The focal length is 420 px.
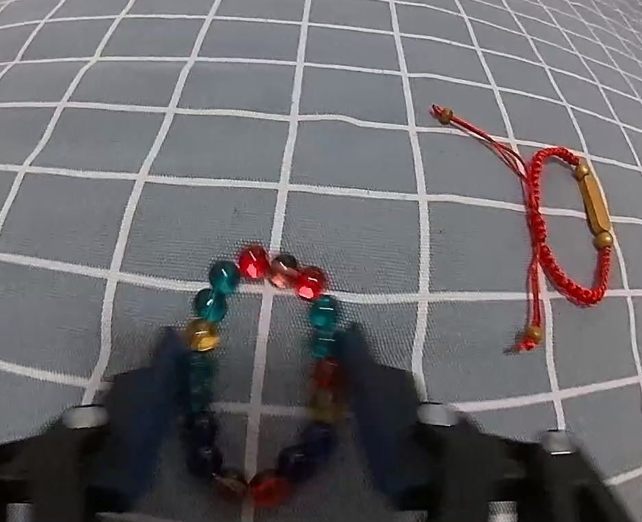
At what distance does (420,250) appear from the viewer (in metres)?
0.14

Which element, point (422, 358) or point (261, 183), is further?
point (261, 183)

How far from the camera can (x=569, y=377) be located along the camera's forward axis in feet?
0.41

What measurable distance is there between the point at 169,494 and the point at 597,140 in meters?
0.25

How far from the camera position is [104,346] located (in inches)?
4.23

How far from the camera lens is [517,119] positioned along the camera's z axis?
0.595 feet

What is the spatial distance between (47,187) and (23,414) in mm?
82

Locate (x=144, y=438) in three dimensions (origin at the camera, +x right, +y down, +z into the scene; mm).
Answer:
(-33, 35, 71)

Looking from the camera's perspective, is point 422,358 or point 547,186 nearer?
point 422,358

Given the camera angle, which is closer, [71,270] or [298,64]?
[71,270]

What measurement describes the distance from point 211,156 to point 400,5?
16.4 cm

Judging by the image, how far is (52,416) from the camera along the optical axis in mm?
95

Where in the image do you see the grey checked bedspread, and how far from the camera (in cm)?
(195, 64), 16.7 cm

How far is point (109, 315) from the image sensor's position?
11.2 centimetres

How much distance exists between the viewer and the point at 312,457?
103 millimetres

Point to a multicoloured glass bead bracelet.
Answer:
[318,317]

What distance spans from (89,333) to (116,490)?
63mm

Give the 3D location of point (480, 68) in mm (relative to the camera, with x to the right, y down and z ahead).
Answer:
(89, -100, 197)

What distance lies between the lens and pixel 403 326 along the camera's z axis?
12.5cm
